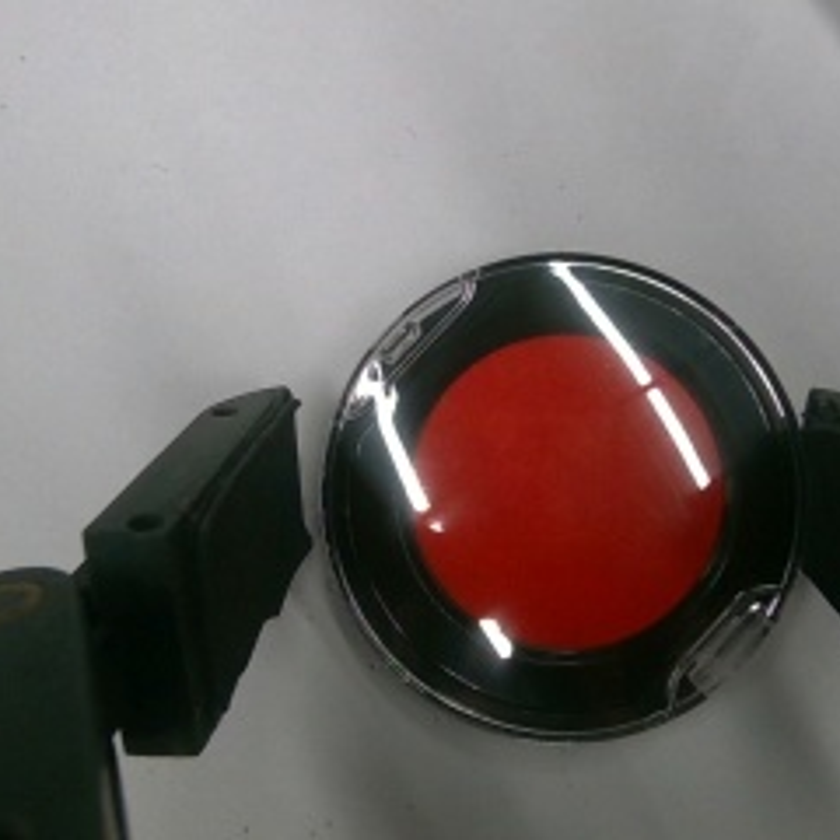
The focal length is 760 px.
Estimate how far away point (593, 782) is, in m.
0.103
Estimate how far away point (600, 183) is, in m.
0.107
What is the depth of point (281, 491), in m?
0.084
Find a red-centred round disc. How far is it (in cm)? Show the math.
Position in the image: (561, 491)
Edges: (570, 334), (570, 652)
Size in pixels = 652 − 334 = 318 px
Actual size ≈ 4.1 cm
Distance = focal length × actual size ÷ size in pixels = 760 × 4.1 ÷ 318 = 9.8 cm
